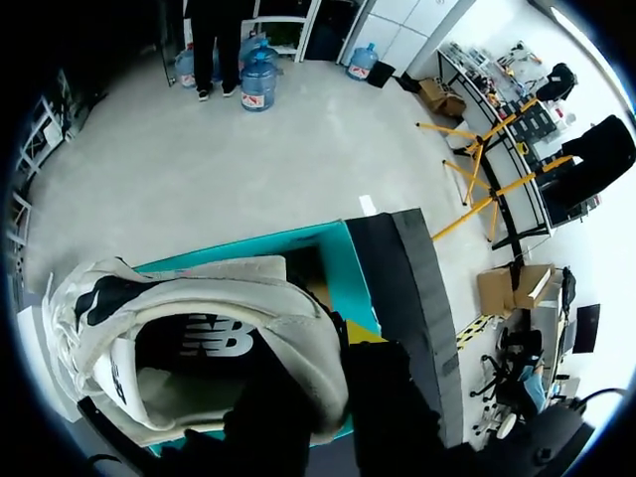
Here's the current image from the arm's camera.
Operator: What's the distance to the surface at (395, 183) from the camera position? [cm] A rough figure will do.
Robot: Roughly 150 centimeters.
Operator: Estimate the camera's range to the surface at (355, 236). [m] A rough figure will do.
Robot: Roughly 0.44 meters from the viewpoint.
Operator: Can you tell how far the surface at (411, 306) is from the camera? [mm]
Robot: Looks like 438 millimeters.
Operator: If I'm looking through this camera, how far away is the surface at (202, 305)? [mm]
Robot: The camera is 66 millimeters from the surface at (202, 305).
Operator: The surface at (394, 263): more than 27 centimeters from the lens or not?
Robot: Yes.
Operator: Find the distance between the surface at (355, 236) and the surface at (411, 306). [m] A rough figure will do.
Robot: Approximately 0.21 meters.
